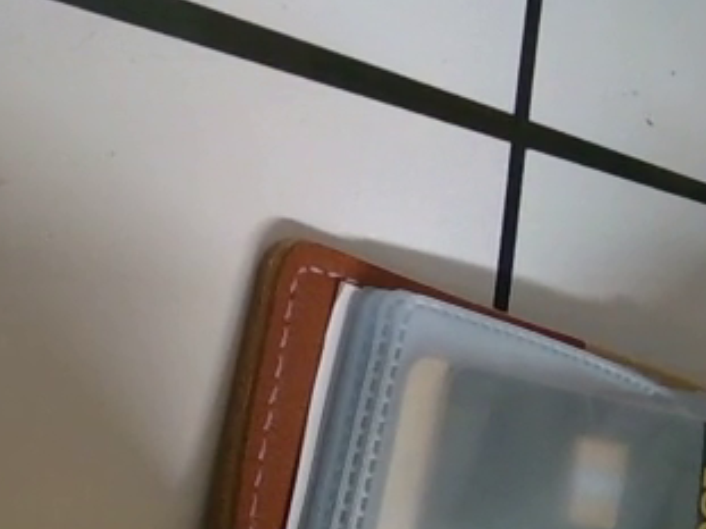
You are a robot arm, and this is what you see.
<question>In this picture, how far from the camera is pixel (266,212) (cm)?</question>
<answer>I'd say 9.8 cm.</answer>
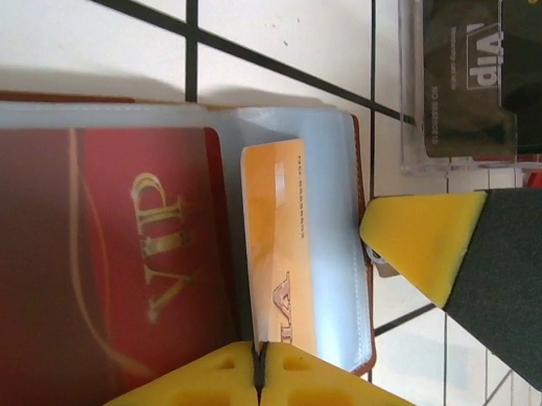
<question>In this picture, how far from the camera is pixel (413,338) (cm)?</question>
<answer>I'd say 21.8 cm.</answer>
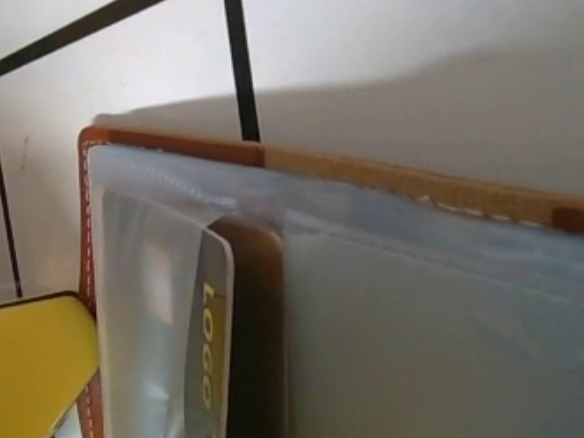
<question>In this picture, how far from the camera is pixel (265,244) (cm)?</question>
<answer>I'd say 9.5 cm.</answer>
